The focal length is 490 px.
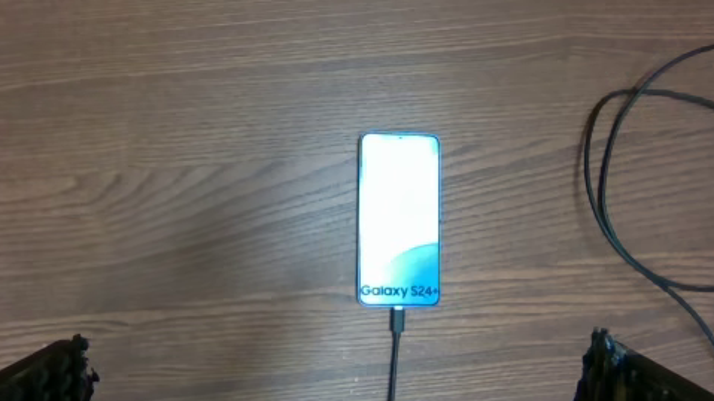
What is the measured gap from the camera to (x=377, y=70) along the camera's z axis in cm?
46.8

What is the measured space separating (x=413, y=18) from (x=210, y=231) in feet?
0.927

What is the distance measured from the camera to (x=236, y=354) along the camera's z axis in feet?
1.390

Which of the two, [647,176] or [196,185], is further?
[647,176]

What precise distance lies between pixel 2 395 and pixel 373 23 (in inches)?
17.97

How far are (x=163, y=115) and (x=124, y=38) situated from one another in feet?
0.272

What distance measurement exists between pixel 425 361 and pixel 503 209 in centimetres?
16.0

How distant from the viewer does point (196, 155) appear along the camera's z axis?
434mm

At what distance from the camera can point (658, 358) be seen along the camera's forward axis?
483mm

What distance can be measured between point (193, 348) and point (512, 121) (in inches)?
14.42

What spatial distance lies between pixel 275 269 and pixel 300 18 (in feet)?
0.784

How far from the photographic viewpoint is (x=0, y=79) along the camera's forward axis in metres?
0.414

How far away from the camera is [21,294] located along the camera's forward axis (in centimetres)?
40.0

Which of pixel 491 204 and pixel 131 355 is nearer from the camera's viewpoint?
pixel 131 355

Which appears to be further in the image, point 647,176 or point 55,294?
point 647,176

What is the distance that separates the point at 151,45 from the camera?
437mm

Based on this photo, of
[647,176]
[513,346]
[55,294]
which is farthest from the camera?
[647,176]

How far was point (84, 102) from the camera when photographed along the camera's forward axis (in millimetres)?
424

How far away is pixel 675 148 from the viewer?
0.506m

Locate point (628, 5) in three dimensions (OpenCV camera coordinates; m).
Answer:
(0.277, -0.200, 0.513)

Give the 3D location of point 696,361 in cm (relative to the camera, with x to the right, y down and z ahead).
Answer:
(32.5, 15.5, 48.8)

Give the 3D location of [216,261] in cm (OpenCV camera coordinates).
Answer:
(-12.7, 5.5, 42.8)

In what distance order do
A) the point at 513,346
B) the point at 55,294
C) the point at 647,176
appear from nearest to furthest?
the point at 55,294, the point at 513,346, the point at 647,176
